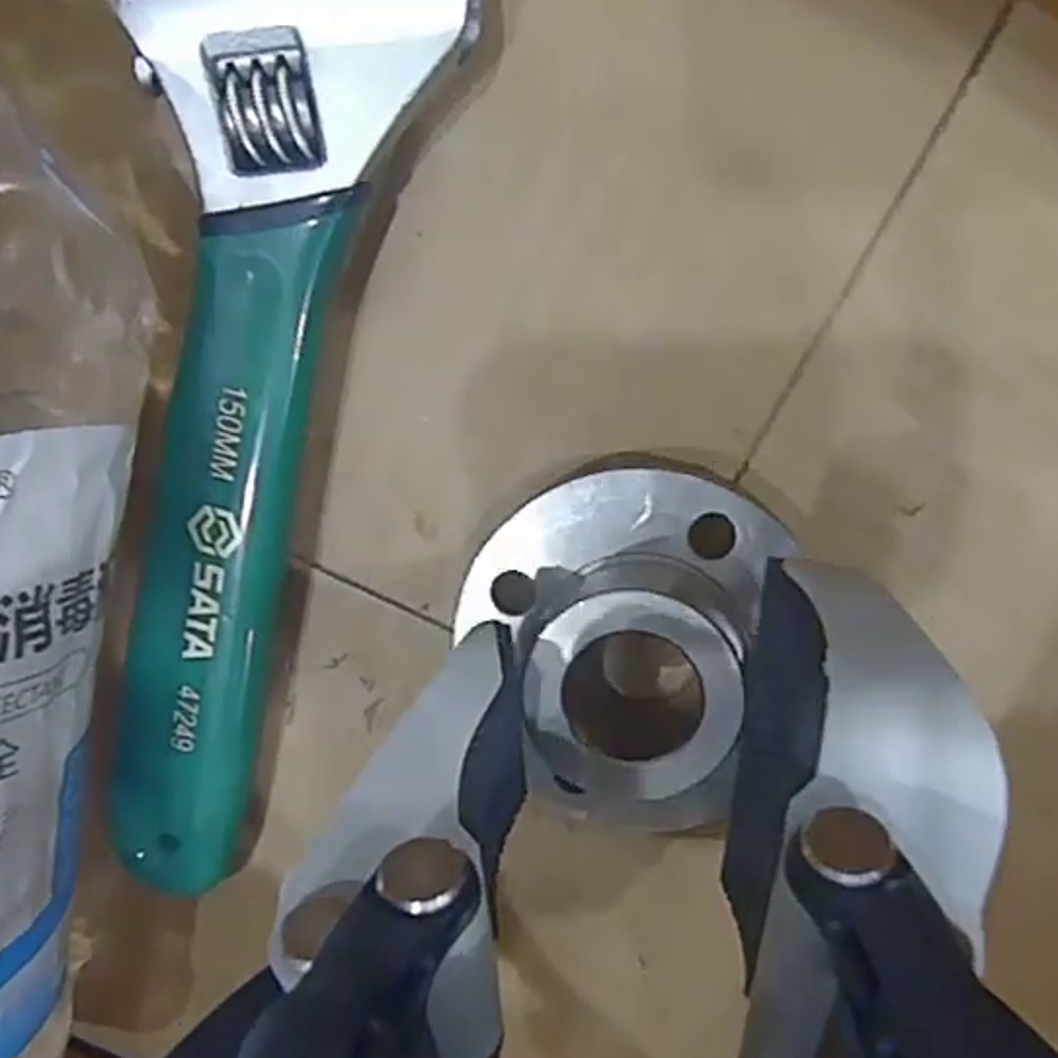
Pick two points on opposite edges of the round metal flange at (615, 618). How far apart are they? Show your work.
Actual size: about 4.9 cm
Endpoints: (564, 809), (657, 466)
Size in the image = sqrt((657 - 564)^2 + (809 - 466)^2) = 355 px
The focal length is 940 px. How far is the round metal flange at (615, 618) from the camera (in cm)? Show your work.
Distance from the camera = focal length * actual size / size in the image = 940 * 4.9 / 355 = 13.0 cm
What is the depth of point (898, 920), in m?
0.08
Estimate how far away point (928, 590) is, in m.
0.14
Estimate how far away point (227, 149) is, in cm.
11.5
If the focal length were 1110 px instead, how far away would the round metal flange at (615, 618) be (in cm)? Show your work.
Distance from the camera = focal length * actual size / size in the image = 1110 * 4.9 / 355 = 15.3 cm
